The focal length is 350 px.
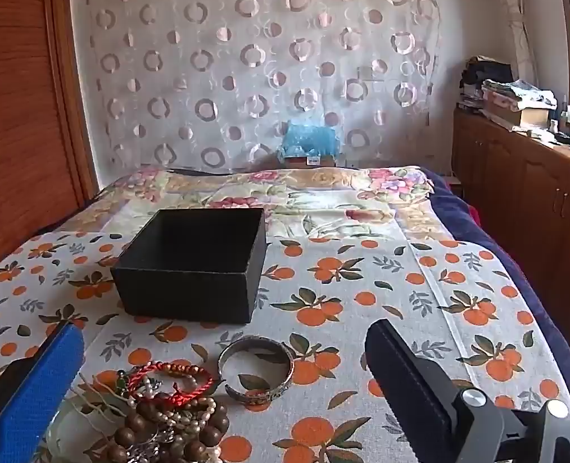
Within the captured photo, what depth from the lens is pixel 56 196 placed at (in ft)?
3.776

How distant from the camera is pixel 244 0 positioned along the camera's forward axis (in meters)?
1.752

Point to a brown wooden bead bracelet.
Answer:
(165, 439)

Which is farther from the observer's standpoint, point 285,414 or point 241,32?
point 241,32

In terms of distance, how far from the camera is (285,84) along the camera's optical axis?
2011 mm

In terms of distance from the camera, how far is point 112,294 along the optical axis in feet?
1.114

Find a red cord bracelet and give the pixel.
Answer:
[171, 382]

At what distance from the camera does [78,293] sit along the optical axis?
0.340 meters

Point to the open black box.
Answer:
[193,264]

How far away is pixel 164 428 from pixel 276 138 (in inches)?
82.83

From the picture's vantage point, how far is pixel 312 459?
188mm

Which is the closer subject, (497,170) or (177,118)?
(497,170)

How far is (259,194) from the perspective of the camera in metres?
1.368

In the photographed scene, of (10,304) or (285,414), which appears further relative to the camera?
(10,304)

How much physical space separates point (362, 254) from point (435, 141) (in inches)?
78.82

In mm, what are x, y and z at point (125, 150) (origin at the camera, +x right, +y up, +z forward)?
(-1101, 570, 2187)

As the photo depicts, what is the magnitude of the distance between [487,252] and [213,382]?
0.354m

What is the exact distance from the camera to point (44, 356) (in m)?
0.075

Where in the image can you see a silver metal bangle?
(255,368)

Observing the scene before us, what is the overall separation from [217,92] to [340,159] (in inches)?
34.71

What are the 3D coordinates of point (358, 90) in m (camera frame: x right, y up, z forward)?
(0.482, 0.858, 1.993)
